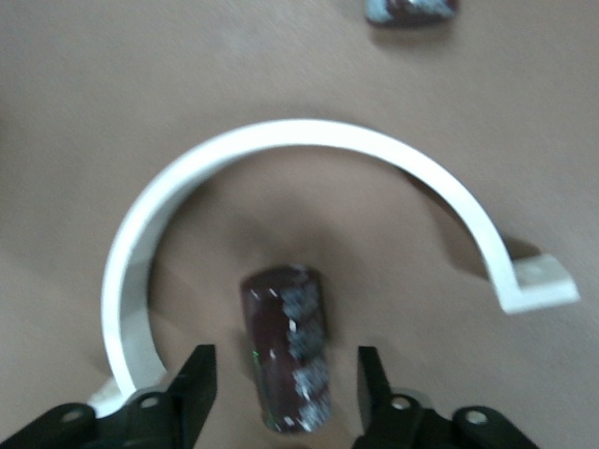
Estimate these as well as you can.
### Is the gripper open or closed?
The gripper is open.

### camera to the dark electrolytic capacitor @ x=287, y=348 distance pls
Answer in a sentence.
Along the camera's viewing axis, the dark electrolytic capacitor @ x=287, y=348 is 15.0 cm out.

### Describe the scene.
A white curved piece with a bent end lies on a plain beige-brown surface. Inside its arc is a dark, shiny cylindrical object with pale markings, and part of a similar object shows at the top edge. Two black gripper fingers reach in from the bottom, and the picture is a little blurry.

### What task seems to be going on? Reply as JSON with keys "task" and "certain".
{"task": "possibly lining up to pick up the dark cylindrical object or the white curved piece", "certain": false}

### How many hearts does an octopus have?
Three hearts

### Can you measure the white curved clip @ x=287, y=142 to the point at x=180, y=257? Answer in a sentence.
As the crow flies, the white curved clip @ x=287, y=142 to the point at x=180, y=257 is 7.3 cm.

